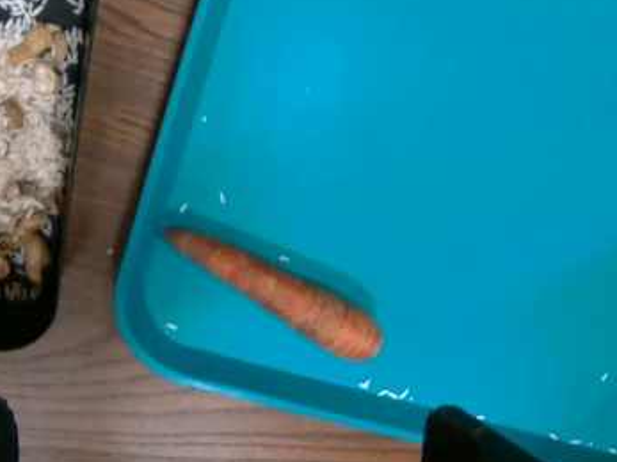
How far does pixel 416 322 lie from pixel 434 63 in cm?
13.8

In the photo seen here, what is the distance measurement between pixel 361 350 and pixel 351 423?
0.048 metres

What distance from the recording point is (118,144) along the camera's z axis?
10.70 inches

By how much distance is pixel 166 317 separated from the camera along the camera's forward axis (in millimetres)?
295

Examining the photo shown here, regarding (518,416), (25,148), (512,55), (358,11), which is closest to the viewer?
(25,148)

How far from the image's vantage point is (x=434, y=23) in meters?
0.295

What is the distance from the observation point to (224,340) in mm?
305

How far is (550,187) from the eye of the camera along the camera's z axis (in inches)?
13.03

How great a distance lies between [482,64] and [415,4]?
0.047 m

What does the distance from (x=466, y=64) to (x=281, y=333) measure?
0.167 metres

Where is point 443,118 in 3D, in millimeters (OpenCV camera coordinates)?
(67, -58, 307)

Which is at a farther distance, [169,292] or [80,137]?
[169,292]

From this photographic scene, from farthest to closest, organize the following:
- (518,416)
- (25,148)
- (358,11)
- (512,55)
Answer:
1. (518,416)
2. (512,55)
3. (358,11)
4. (25,148)

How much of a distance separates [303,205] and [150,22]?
0.383ft

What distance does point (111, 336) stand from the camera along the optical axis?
0.292m

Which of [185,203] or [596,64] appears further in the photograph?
[596,64]

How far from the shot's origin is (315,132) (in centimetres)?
29.2

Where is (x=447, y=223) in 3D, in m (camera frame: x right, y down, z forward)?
(0.072, -0.004, 0.321)

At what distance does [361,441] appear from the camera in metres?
0.343

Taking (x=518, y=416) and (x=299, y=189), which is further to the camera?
(x=518, y=416)

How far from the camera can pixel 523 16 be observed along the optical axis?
30.5cm

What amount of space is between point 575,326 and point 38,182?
0.998 feet

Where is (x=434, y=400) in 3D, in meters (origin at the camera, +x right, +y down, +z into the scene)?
(0.070, 0.097, 0.344)
